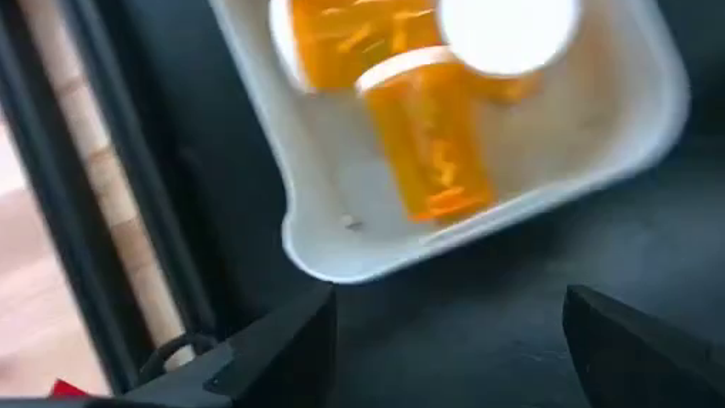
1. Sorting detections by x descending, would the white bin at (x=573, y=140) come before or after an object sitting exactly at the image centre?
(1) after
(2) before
2
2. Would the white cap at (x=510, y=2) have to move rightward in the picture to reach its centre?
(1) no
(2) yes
1
